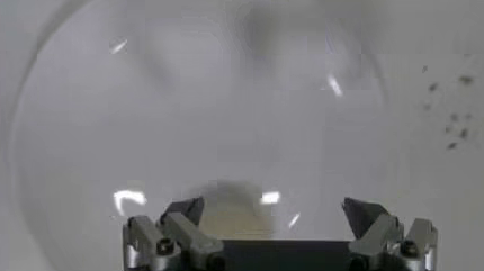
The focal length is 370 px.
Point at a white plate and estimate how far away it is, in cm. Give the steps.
Position in the image: (202, 87)
Endpoints: (18, 190), (367, 57)
Span in the image = sqrt((367 - 18)^2 + (190 - 57)^2) = 373 px
True span ≈ 31.5 cm
Depth = focal length * true span / span in the image = 370 * 31.5 / 373 = 31.2 cm
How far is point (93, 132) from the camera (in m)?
0.31
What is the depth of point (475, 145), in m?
0.39
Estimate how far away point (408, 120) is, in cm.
37.4
